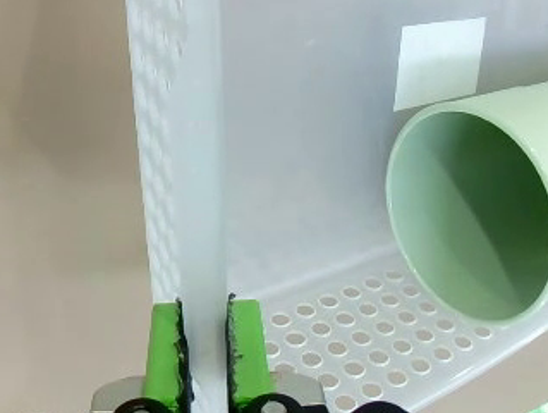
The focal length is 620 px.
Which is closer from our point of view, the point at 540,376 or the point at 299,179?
the point at 299,179

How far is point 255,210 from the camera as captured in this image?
23.7 centimetres

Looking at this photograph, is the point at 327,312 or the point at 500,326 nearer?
the point at 500,326

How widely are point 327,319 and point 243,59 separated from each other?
0.358ft

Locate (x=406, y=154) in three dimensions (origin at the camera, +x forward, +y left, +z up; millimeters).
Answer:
(250, -54, 21)

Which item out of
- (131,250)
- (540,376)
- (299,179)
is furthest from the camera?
(540,376)

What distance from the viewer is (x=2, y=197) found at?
0.24 m

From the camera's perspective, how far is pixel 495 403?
464 millimetres

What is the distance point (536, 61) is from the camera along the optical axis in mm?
280

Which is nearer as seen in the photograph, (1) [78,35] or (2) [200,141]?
(2) [200,141]

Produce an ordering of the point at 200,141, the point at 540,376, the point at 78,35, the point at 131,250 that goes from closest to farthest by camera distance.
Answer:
the point at 200,141
the point at 78,35
the point at 131,250
the point at 540,376

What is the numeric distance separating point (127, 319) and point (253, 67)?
0.488ft

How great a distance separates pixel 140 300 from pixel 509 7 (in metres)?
0.22

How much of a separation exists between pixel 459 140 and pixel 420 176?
0.077 feet

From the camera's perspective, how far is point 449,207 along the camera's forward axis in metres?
0.26

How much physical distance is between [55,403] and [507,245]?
0.24 metres

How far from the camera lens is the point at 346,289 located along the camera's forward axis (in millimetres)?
262

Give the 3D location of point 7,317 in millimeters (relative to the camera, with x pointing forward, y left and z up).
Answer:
(272, 124, -54)

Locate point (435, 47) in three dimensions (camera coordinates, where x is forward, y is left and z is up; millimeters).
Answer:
(246, -68, 64)

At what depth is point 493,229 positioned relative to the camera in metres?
0.26

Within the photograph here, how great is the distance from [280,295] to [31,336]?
12.4cm

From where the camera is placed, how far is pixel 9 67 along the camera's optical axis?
0.21m

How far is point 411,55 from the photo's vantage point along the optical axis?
24.2 centimetres
